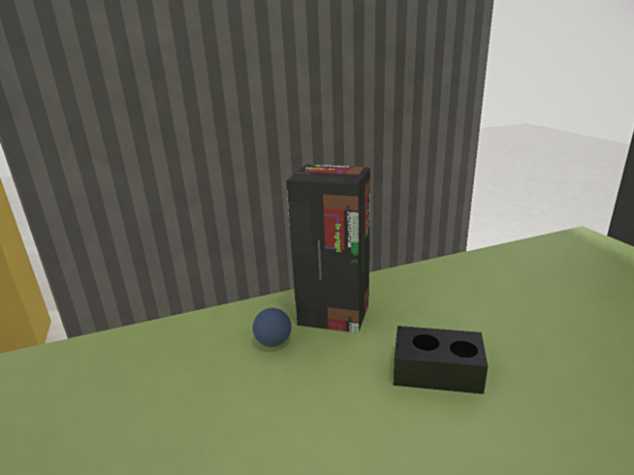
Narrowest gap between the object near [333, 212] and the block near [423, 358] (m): 0.05 metres
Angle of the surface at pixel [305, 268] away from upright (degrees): 0 degrees
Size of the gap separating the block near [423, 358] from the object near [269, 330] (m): 0.11 metres
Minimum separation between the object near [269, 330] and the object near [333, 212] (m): 0.02 metres
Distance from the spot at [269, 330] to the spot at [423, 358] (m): 0.15 metres
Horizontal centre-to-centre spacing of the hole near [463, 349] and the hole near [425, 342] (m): 0.03 metres
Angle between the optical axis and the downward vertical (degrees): 67 degrees
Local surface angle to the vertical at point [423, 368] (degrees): 0 degrees
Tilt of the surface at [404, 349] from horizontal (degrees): 0 degrees
